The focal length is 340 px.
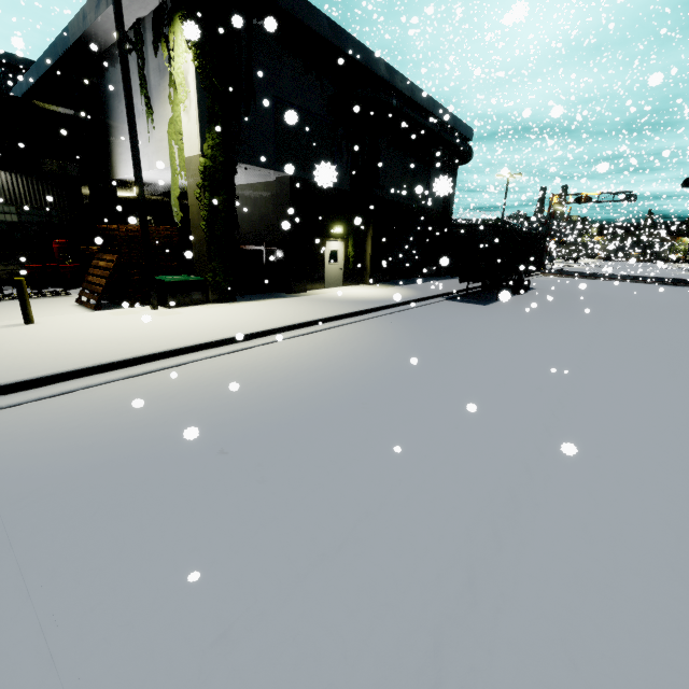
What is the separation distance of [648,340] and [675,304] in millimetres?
12274

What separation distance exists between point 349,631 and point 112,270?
12629 millimetres

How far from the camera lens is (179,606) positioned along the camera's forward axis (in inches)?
98.1

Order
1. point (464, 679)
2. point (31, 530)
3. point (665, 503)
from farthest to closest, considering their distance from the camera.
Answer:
point (665, 503) → point (31, 530) → point (464, 679)

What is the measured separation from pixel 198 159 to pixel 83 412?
9.40m

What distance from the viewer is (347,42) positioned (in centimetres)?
1424

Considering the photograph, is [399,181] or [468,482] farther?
[399,181]

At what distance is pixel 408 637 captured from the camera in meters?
2.34

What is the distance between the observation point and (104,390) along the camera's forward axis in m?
5.94

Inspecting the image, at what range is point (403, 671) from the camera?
7.09ft

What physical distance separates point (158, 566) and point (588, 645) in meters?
3.20

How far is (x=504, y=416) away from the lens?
18.0 feet

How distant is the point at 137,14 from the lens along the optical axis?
12375mm

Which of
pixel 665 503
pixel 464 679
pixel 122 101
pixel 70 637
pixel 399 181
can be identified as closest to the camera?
pixel 464 679

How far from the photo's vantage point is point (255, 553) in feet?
9.62

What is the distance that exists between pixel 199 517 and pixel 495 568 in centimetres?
269

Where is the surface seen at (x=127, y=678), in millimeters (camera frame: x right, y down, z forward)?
(-1312, 2022, 2084)

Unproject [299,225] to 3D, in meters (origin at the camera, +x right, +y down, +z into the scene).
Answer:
(-1.97, -5.24, 15.17)

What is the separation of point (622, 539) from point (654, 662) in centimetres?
115

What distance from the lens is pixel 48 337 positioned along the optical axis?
25.9 feet

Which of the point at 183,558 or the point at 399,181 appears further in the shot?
the point at 399,181

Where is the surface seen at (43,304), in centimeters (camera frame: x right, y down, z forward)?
(-1075, -144, 1230)

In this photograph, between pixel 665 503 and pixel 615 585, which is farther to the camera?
pixel 665 503
